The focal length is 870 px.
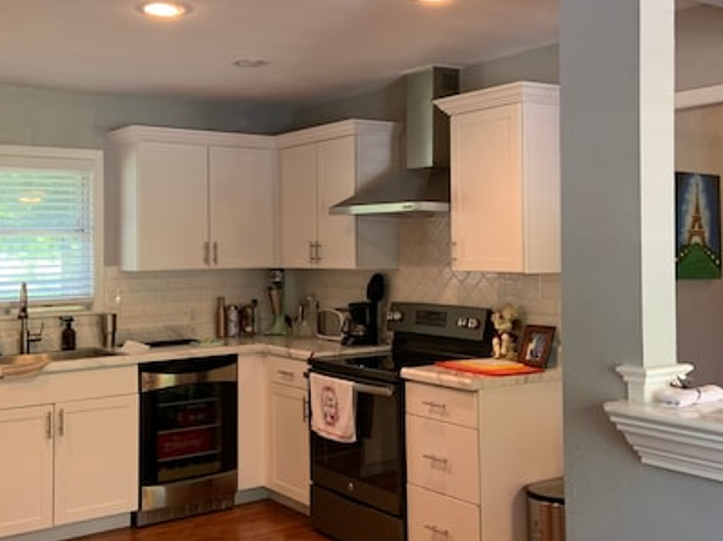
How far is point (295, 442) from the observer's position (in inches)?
188

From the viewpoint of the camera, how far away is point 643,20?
1954mm

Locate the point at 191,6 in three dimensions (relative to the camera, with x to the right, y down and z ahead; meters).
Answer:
(-0.64, -0.99, 3.21)

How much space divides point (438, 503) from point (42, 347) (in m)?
2.41

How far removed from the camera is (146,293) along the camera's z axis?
204 inches

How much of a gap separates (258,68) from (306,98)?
3.31ft

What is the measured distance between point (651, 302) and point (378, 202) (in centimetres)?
253

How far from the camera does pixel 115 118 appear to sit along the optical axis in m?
5.07

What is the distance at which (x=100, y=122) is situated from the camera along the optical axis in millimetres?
5023

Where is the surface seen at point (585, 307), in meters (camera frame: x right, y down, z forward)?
(0.53, 0.09, 2.08)

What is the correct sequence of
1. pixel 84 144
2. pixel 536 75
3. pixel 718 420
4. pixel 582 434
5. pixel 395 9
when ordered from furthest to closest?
pixel 84 144 > pixel 536 75 > pixel 395 9 > pixel 582 434 > pixel 718 420

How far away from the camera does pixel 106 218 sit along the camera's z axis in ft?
16.6

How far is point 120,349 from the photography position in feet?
15.8

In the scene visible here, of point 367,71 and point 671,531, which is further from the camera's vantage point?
point 367,71

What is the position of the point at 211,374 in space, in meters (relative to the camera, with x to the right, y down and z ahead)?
(-0.83, 0.58, 4.79)

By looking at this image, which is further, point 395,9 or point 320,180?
point 320,180

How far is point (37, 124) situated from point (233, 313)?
163cm

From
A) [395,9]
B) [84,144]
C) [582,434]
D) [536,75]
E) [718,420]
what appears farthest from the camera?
[84,144]

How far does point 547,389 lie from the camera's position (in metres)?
3.84

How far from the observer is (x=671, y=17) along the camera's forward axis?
78.8 inches

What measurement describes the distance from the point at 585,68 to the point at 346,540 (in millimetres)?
2915

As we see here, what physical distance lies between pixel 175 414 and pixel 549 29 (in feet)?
9.01
